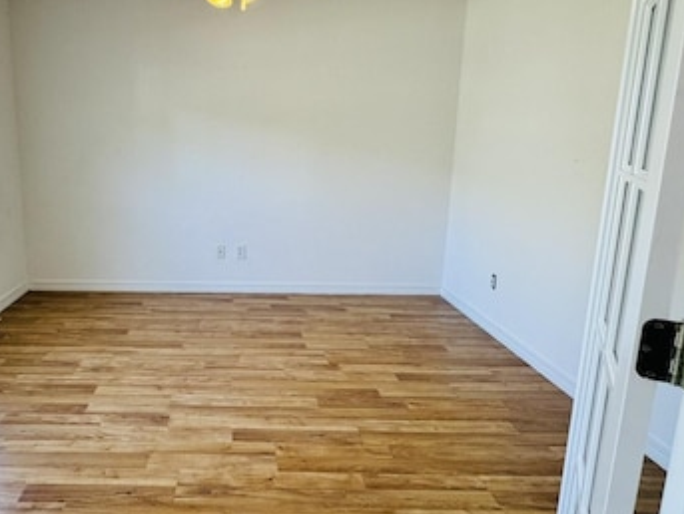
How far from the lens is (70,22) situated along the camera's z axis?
363 cm

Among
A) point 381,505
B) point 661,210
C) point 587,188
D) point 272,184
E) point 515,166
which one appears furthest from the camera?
point 272,184

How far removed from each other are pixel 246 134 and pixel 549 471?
3086mm

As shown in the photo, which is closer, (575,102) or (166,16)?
(575,102)

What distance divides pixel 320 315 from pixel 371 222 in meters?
1.01

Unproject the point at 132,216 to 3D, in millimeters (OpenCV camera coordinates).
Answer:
(-1834, -357, 4104)

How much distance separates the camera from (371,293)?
465 cm

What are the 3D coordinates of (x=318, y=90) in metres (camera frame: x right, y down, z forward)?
(-0.24, -1.38, 4.18)

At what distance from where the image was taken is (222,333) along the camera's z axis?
347 cm

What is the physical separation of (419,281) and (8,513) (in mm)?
3642

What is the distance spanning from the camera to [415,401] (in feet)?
9.35

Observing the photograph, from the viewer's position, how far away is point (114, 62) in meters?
3.79

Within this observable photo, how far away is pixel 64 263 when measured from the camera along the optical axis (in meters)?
4.05

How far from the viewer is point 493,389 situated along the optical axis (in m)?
3.10

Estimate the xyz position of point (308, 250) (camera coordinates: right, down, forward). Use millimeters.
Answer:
(-344, -68, 4469)

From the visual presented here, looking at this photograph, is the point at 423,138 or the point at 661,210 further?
the point at 423,138

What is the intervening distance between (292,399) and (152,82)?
9.20 ft

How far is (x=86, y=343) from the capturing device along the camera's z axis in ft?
10.2

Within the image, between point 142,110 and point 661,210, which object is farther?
point 142,110

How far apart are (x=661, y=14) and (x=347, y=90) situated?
3392 mm

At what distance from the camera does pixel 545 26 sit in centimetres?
328

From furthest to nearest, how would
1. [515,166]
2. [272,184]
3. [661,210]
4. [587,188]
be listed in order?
1. [272,184]
2. [515,166]
3. [587,188]
4. [661,210]

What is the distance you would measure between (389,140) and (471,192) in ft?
2.54
